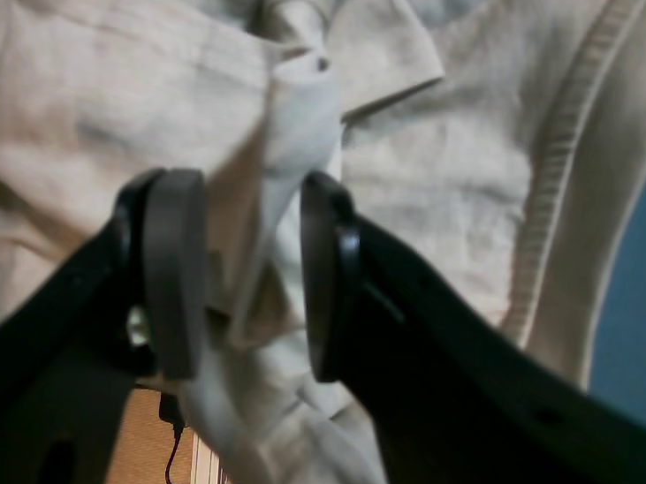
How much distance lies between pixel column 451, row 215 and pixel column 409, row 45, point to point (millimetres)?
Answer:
39 millimeters
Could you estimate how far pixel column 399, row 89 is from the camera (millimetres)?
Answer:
110 millimeters
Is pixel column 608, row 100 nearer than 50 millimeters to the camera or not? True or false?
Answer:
False
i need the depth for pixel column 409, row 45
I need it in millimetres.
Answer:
108 millimeters
